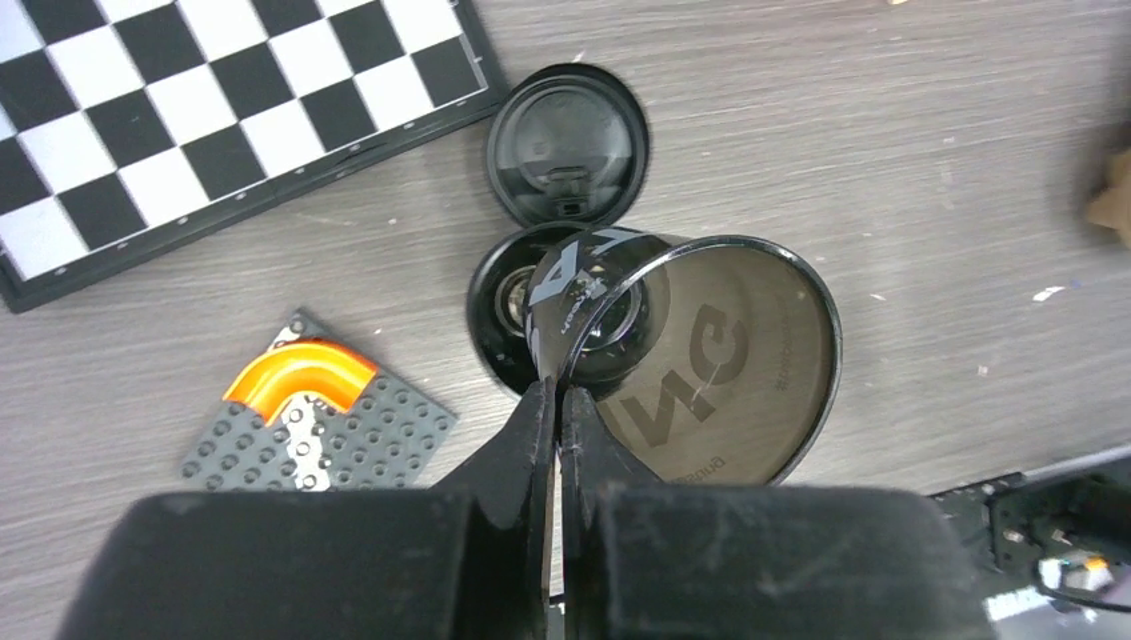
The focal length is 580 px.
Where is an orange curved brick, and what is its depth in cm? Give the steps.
Pixel: (304, 367)
Edges: (226, 393), (377, 366)
Apparent size = √((377 − 226)² + (393 − 366)²) = 153 px
Actual size ≈ 8.8 cm
Depth = focal length × actual size ÷ apparent size = 580 × 8.8 ÷ 153 = 33.4 cm
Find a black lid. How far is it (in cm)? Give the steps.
Pixel: (567, 139)
Edges: (487, 146), (648, 143)
Apparent size = √((648 − 487)² + (146 − 143)²) = 161 px
Actual size ≈ 9.1 cm
Depth = focal length × actual size ÷ apparent size = 580 × 9.1 ÷ 161 = 32.8 cm
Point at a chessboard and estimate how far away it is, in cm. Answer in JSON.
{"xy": [190, 107], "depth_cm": 32.8}
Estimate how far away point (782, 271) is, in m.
0.170
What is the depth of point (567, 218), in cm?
34.0
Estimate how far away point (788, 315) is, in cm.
17.7
